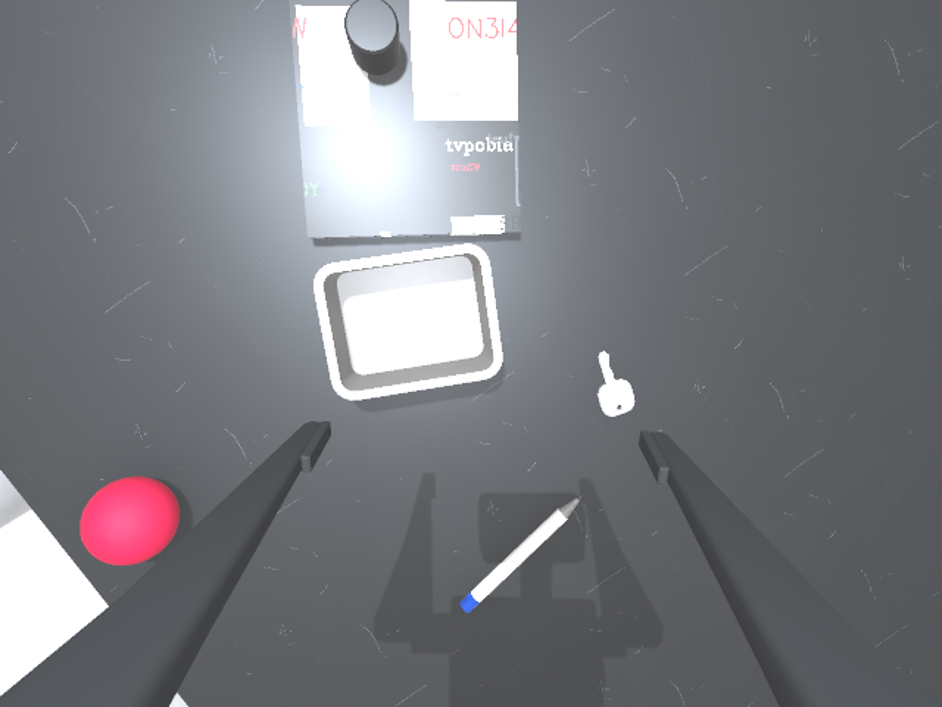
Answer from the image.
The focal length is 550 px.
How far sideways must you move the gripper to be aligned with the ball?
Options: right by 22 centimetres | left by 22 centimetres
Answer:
left by 22 centimetres
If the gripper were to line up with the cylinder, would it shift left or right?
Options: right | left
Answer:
left
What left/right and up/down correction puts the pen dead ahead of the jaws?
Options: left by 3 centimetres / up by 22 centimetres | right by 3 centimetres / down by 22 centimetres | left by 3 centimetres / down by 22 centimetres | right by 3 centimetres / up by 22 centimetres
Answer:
right by 3 centimetres / down by 22 centimetres
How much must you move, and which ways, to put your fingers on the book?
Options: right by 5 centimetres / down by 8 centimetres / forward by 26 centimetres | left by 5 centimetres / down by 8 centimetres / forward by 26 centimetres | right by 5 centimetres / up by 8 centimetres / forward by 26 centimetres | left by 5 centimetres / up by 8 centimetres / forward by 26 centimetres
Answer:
left by 5 centimetres / up by 8 centimetres / forward by 26 centimetres
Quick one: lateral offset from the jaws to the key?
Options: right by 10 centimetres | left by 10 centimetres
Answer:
right by 10 centimetres
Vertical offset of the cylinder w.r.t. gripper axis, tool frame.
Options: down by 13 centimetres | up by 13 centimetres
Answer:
up by 13 centimetres
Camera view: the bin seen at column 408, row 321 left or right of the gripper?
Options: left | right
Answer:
left
